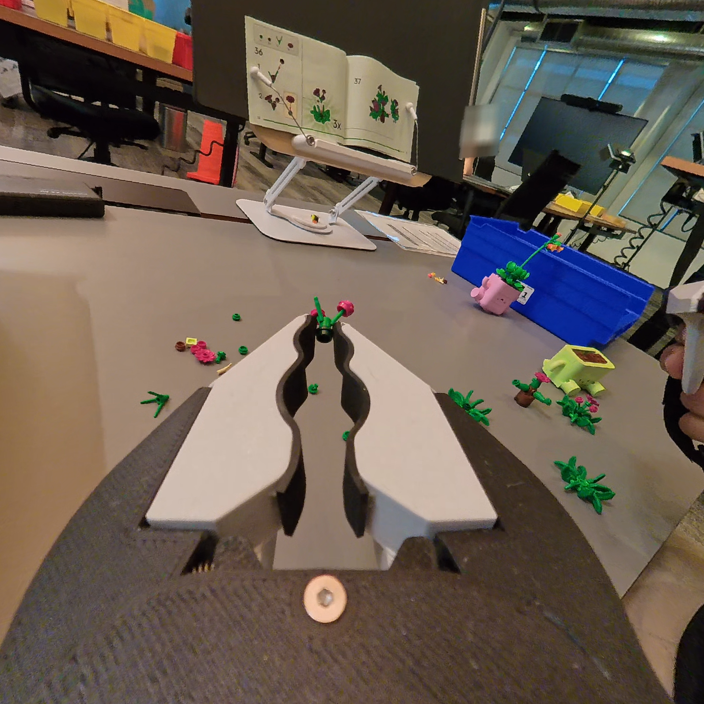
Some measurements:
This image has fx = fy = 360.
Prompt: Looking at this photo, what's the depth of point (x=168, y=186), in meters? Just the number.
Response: 0.559

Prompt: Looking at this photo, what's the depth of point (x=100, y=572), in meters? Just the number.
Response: 0.054

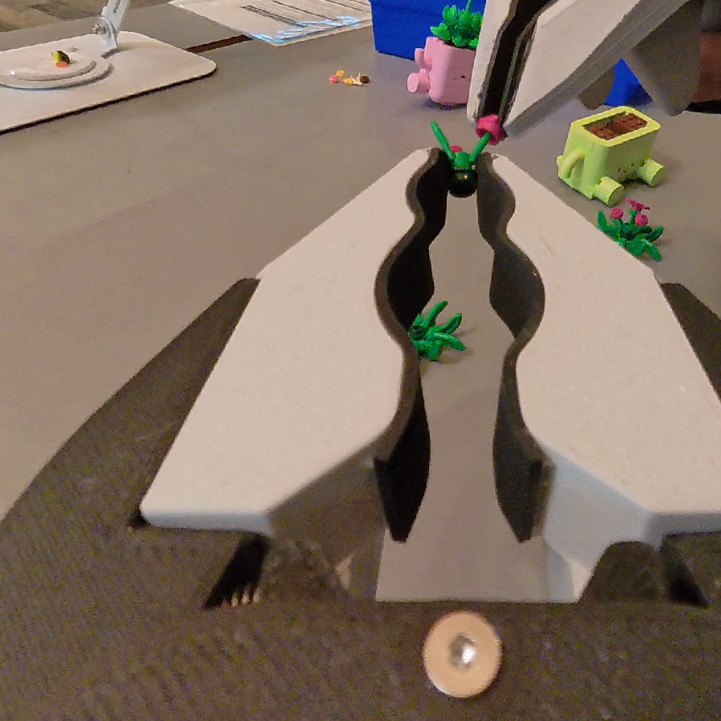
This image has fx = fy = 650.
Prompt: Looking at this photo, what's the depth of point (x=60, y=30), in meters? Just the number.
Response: 0.658

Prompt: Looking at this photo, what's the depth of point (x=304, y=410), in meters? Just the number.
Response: 0.080

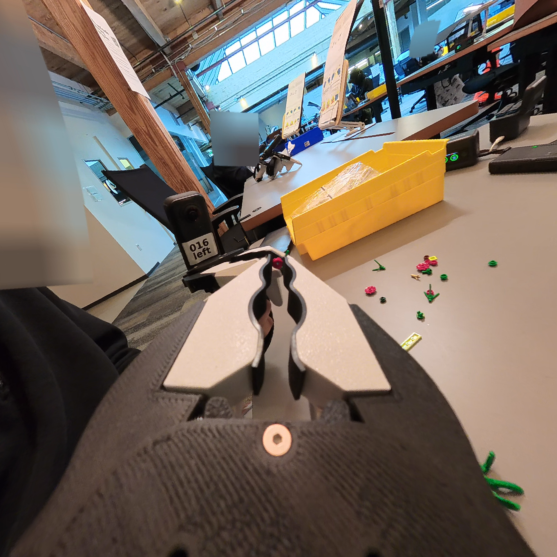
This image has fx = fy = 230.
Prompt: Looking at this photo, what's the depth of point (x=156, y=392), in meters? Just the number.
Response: 0.062

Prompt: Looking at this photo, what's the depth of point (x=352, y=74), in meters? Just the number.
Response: 3.749

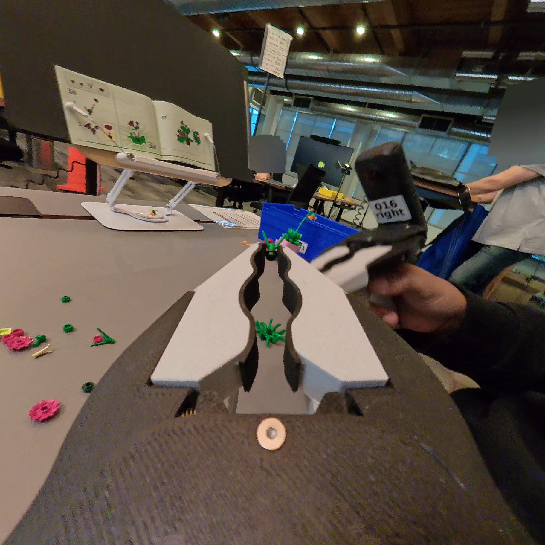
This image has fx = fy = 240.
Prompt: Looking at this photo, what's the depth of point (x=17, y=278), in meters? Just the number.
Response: 0.275

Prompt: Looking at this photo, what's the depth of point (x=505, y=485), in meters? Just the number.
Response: 0.171

